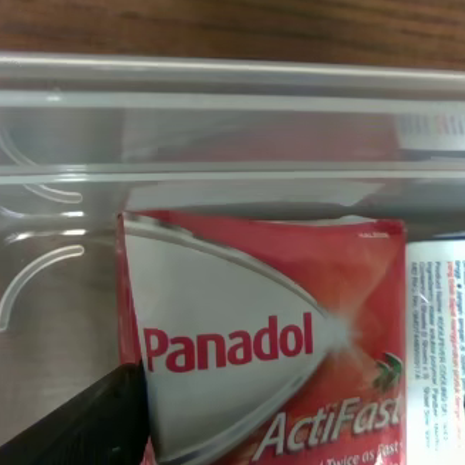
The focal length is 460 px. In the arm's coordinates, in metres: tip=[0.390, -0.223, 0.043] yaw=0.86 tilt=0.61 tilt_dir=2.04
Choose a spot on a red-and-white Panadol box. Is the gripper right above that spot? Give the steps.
Red-and-white Panadol box: at (263, 300)
Spot straight below the gripper: (287, 381)
Gap right in the picture ≈ -0.005 m
Gap up in the picture ≈ 0.017 m
Picture right, in the arm's axes = (cos(yaw), sin(yaw)) = (cos(0.86), sin(0.86)) = (0.652, 0.758)
Picture up, in the arm's axes = (-sin(yaw), cos(yaw)) = (-0.758, 0.652)
Move = gap right · picture right + gap up · picture up = -0.005 · (0.652, 0.758) + 0.017 · (-0.758, 0.652) = (-0.016, 0.007) m
New position = tip + move = (0.390, -0.223) + (-0.016, 0.007) = (0.374, -0.216) m
Length of the move = √((-0.016)² + 0.007²) = 0.017 m
Lined up (within 0.02 m)? 0.017 < 0.02, so yes
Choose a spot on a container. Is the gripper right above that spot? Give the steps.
Container: at (4, 145)
Spot straight below the gripper: (287, 381)
Gap right in the picture ≈ -0.072 m
Gap up in the picture ≈ 0.058 m
Picture right, in the arm's axes = (cos(yaw), sin(yaw)) = (cos(0.86), sin(0.86)) = (0.652, 0.758)
Picture up, in the arm's axes = (-sin(yaw), cos(yaw)) = (-0.758, 0.652)
Move = gap right · picture right + gap up · picture up = -0.072 · (0.652, 0.758) + 0.058 · (-0.758, 0.652) = (-0.091, -0.017) m
New position = tip + move = (0.390, -0.223) + (-0.091, -0.017) = (0.299, -0.240) m
Length of the move = √((-0.091)² + (-0.017)²) = 0.093 m
Lined up (within 0.02 m)? 0.093 ≥ 0.02, so no
